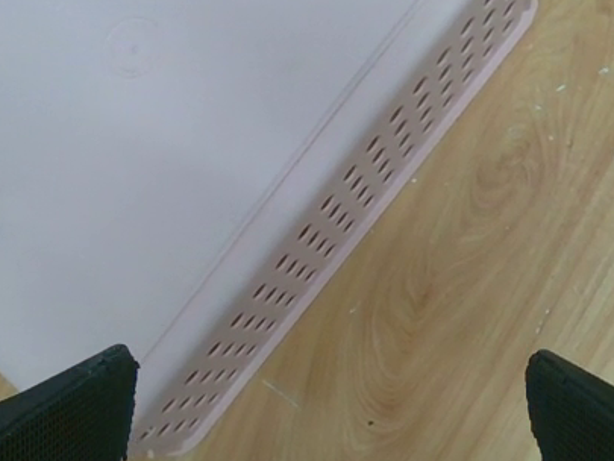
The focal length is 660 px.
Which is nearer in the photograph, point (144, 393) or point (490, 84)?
point (144, 393)

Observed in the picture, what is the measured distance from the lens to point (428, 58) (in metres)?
0.25

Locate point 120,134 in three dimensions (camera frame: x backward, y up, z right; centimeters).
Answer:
(-26.2, 3.7, -7.3)

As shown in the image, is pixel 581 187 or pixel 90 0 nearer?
pixel 90 0

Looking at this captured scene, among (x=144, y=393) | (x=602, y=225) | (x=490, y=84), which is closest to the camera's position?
(x=144, y=393)

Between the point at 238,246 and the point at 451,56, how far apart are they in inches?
4.56

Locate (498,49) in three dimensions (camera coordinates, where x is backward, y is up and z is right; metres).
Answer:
(-0.315, 0.086, 0.091)

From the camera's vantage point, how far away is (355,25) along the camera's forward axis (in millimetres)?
248

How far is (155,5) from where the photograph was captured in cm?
26.7

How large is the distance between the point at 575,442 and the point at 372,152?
0.553 feet

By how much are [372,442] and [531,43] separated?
0.21m

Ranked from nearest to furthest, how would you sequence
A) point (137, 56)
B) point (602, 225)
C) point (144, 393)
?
point (144, 393) → point (137, 56) → point (602, 225)

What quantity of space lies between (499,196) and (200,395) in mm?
166

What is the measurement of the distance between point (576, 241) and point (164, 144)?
0.19 metres

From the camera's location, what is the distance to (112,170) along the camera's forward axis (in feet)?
0.85

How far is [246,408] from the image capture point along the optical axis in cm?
31.8

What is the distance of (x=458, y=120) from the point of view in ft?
1.05

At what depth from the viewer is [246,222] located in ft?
0.81

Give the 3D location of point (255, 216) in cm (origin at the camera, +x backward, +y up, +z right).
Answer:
(-24.6, 0.5, -1.9)

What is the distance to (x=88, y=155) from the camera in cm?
26.3

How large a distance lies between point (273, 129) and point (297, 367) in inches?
4.92

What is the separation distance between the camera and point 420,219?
1.037 feet

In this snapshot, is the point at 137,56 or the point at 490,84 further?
the point at 490,84
